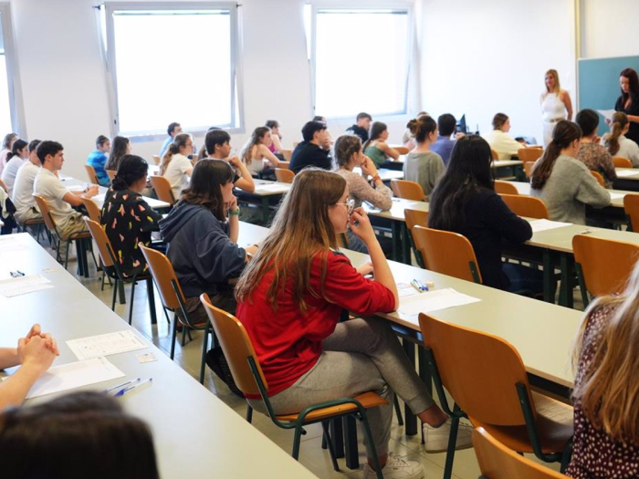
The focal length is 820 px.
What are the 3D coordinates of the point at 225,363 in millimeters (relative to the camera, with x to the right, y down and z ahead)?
(-355, 468, 3095)

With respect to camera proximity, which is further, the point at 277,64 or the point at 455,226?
the point at 277,64

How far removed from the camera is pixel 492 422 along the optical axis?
7.69 ft

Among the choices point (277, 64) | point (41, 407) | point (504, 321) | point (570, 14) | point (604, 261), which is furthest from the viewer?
point (277, 64)

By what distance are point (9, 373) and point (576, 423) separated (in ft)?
5.41

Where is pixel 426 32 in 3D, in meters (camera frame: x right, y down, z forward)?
(1.80, -3.48, 13.64)

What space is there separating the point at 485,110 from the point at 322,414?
34.9ft

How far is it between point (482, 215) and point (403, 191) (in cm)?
245

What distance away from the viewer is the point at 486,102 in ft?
41.2

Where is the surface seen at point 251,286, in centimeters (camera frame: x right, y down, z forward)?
(-22, 15, 269)

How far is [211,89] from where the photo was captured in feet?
41.1

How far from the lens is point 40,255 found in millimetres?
4304

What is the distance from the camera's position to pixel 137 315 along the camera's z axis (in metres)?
5.63

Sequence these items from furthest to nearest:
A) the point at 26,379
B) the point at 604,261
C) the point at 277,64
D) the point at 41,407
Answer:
the point at 277,64, the point at 604,261, the point at 26,379, the point at 41,407

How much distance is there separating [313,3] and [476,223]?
32.1 feet

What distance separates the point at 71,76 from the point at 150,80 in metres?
1.12

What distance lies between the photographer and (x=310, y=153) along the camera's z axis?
7.19m

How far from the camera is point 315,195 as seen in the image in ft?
8.99

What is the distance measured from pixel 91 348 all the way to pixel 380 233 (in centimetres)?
375

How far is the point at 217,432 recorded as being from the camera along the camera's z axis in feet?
6.38

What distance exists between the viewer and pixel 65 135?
11.6 meters

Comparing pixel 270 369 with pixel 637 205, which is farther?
pixel 637 205
